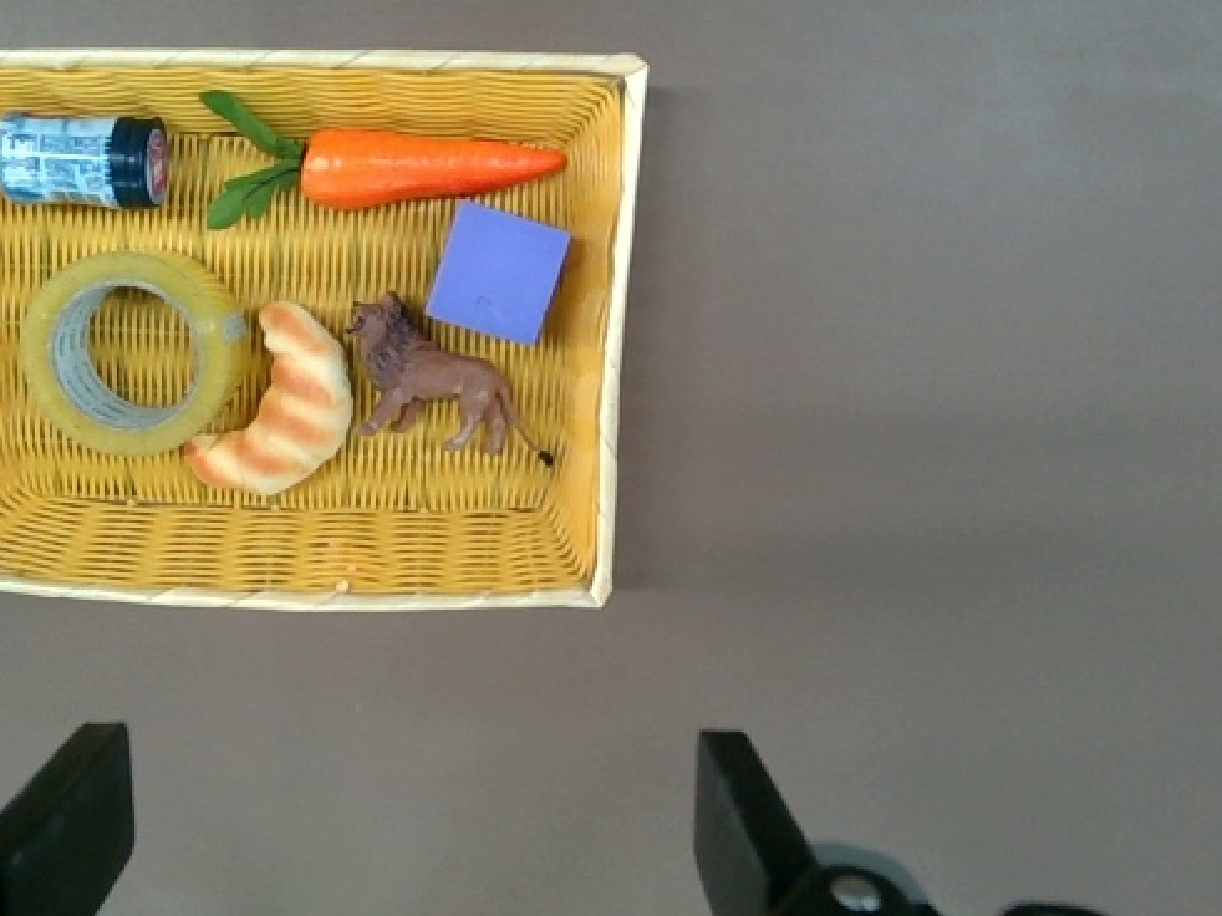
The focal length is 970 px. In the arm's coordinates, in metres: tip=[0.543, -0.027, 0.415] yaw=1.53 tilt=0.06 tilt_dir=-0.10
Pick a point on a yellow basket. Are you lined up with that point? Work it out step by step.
Yellow basket: pixel (406, 523)
Spot straight below the gripper: (463, 386)
Offset right in the image ≈ -0.035 m
Offset up in the image ≈ -0.086 m
Image right, in the arm's axes = (cos(yaw), sin(yaw)) = (cos(1.53), sin(1.53)) = (0.041, 0.999)
Image up, in the arm's axes = (-sin(yaw), cos(yaw)) = (-0.999, 0.041)
Move = offset right × image right + offset up × image up = -0.035 × (0.041, 0.999) + (-0.086) × (-0.999, 0.041) = (0.084, -0.038) m
Goal = tip + move = (0.543, -0.027) + (0.084, -0.038) = (0.627, -0.065) m
Length of the move = √(0.084² + (-0.038)²) = 0.092 m
Lined up (within 0.02 m)? 0.092 ≥ 0.02, so no
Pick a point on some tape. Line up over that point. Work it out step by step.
Tape: pixel (68, 387)
Spot straight below the gripper: (463, 386)
Offset right in the image ≈ -0.215 m
Offset up in the image ≈ 0.004 m
Image right, in the arm's axes = (cos(yaw), sin(yaw)) = (cos(1.53), sin(1.53)) = (0.041, 0.999)
Image up, in the arm's axes = (-sin(yaw), cos(yaw)) = (-0.999, 0.041)
Move = offset right × image right + offset up × image up = -0.215 × (0.041, 0.999) + 0.004 × (-0.999, 0.041) = (-0.013, -0.215) m
Goal = tip + move = (0.543, -0.027) + (-0.013, -0.215) = (0.530, -0.242) m
Length of the move = √((-0.013)² + (-0.215)²) = 0.215 m
Lined up before the move (within 0.02 m)? 0.215 ≥ 0.02, so no
